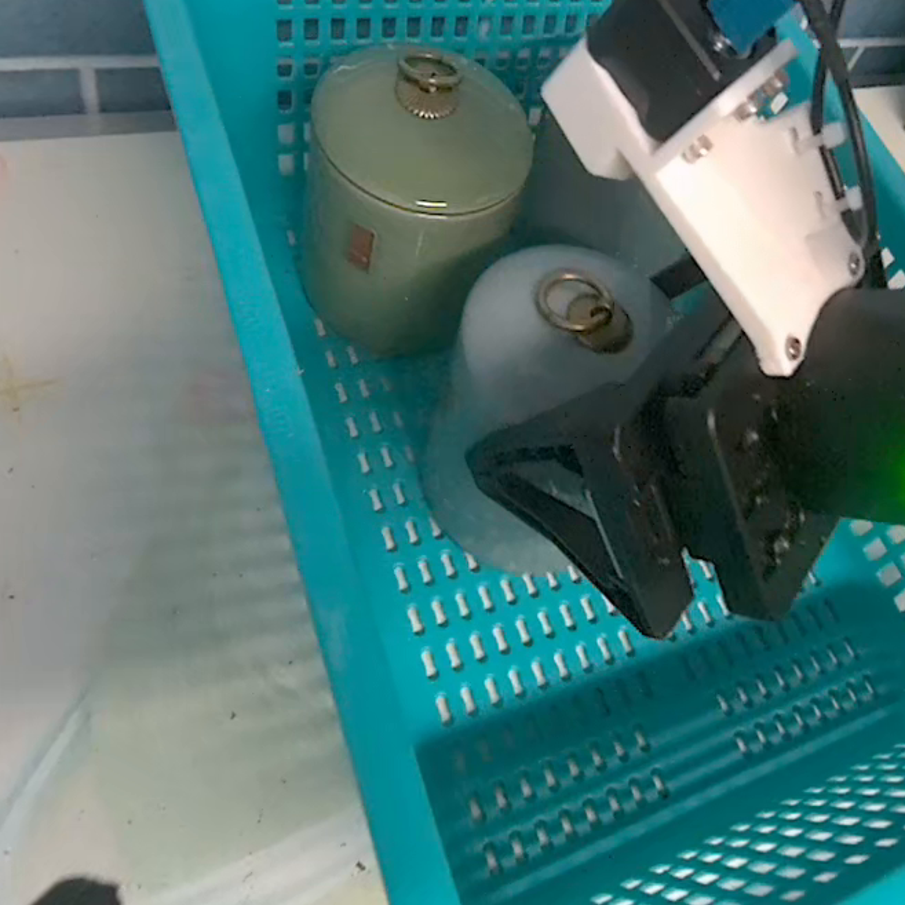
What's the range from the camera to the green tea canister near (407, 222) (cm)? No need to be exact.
It's 32 cm away.
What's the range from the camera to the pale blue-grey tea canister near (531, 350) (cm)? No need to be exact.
It's 28 cm away.
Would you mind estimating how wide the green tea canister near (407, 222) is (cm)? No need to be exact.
It's about 8 cm across.
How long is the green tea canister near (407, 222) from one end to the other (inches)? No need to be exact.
4 in end to end.
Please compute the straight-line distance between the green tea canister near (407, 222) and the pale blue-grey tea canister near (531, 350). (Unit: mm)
approx 71 mm
